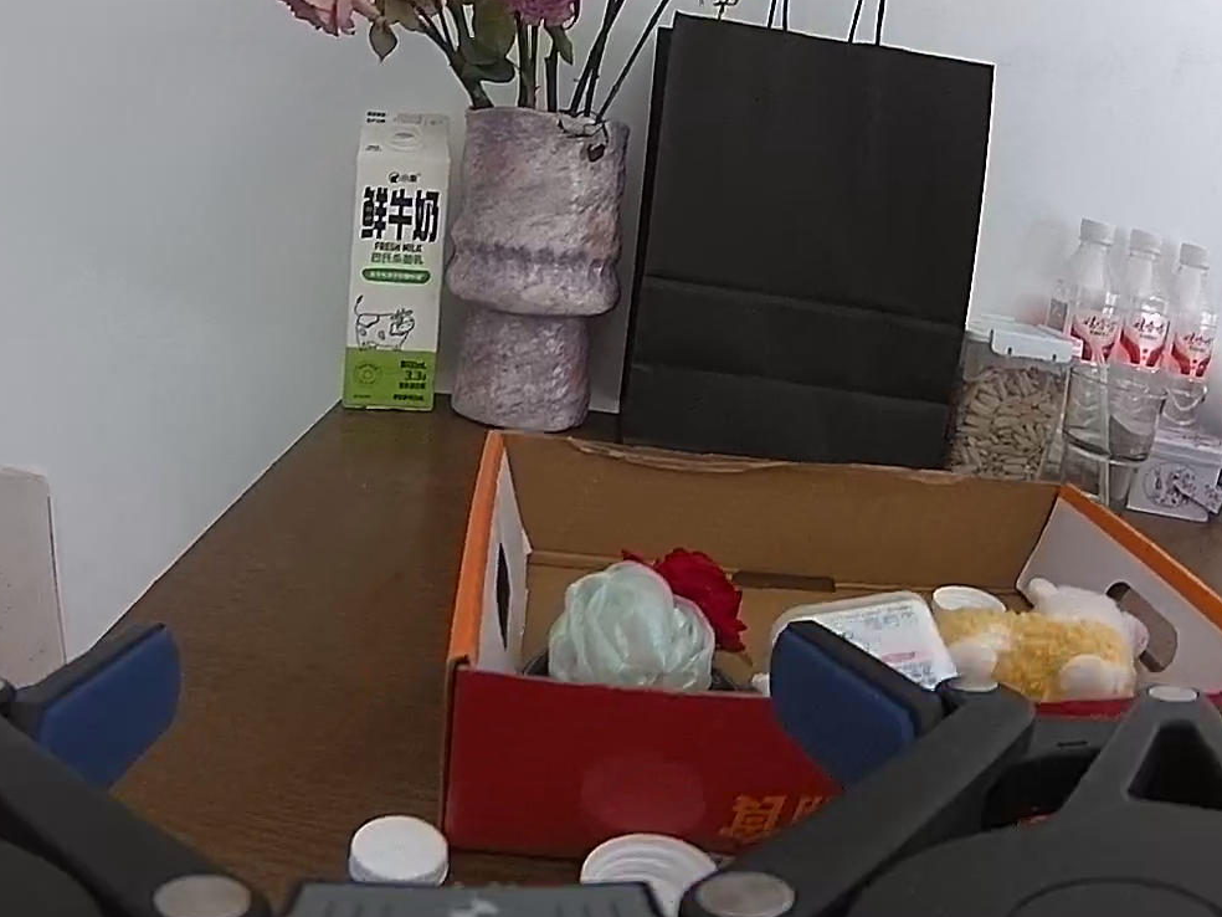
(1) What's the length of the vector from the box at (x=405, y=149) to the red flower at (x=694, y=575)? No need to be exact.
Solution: roughly 44 centimeters
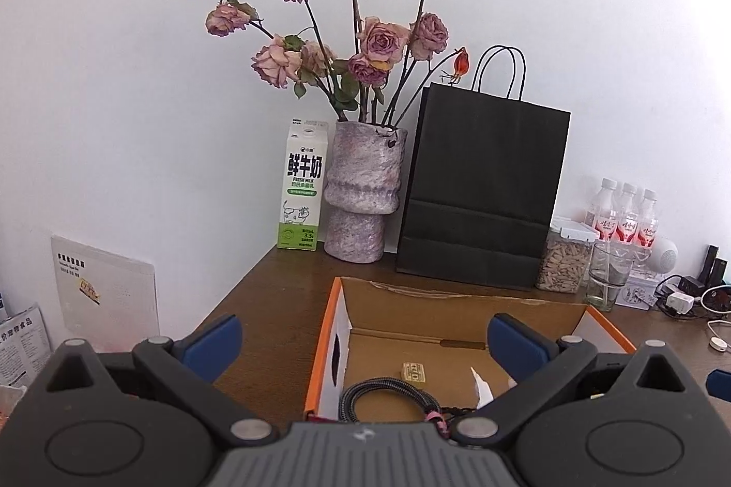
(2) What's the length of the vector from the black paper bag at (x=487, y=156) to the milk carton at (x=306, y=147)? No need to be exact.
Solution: roughly 31 centimeters
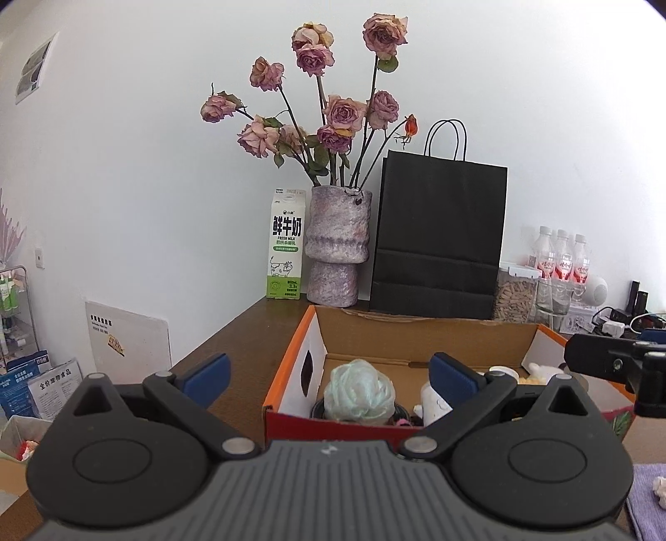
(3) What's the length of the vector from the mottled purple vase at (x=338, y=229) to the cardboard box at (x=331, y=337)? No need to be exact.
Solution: roughly 26 centimeters
